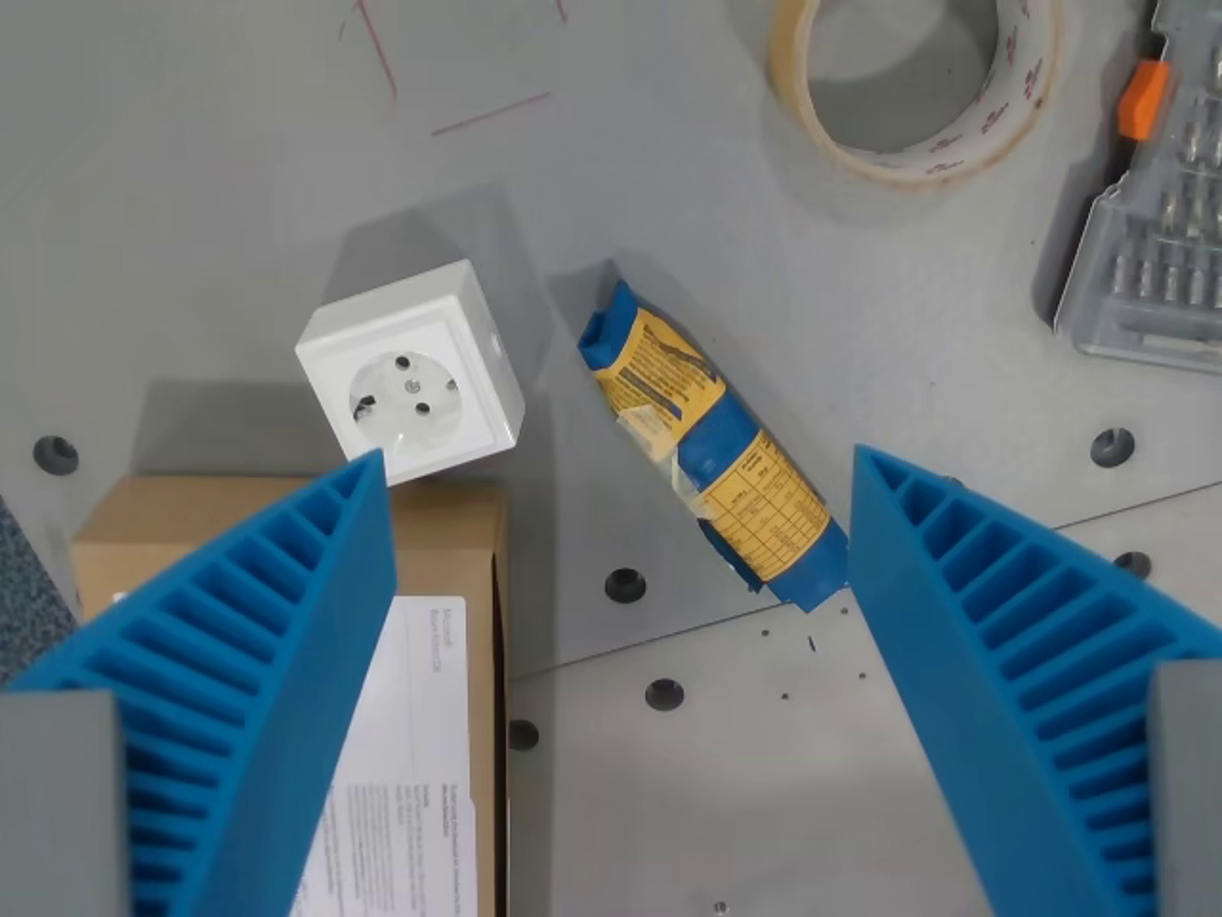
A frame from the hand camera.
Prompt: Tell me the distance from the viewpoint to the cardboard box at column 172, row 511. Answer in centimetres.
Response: About 44.6 centimetres from the camera.

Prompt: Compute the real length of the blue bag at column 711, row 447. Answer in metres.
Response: It comes to about 0.149 metres.

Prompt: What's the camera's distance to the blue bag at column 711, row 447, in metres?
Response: That's 0.445 metres.

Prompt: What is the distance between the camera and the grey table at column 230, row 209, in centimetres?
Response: 42.6 centimetres.

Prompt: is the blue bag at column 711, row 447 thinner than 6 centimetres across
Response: Yes.

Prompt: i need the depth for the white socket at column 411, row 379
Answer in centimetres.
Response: Its depth is about 42.3 centimetres.

